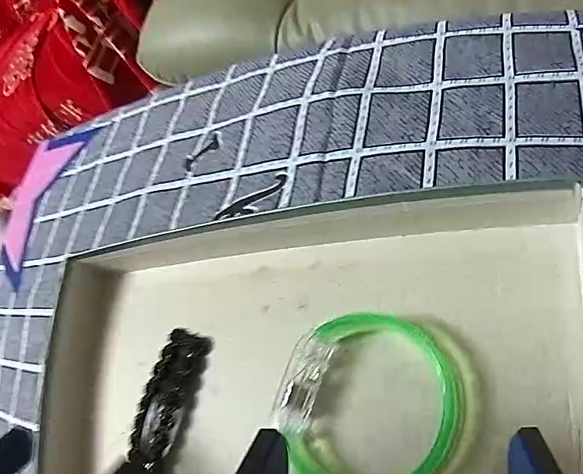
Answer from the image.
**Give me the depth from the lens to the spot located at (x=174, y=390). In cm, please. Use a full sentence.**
From the viewpoint of this photo, the spot located at (x=174, y=390) is 23.4 centimetres away.

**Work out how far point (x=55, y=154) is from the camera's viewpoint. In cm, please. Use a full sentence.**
From the lens, point (x=55, y=154) is about 44.6 centimetres away.

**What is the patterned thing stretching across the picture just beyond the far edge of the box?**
A checked cloth

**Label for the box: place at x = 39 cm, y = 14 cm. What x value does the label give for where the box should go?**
39 cm

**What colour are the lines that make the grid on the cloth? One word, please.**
White

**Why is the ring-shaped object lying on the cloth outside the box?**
It isn't outside; the ring-shaped object is lying inside the box.

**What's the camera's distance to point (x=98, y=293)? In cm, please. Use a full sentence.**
In camera coordinates, point (x=98, y=293) has a depth of 30.5 centimetres.

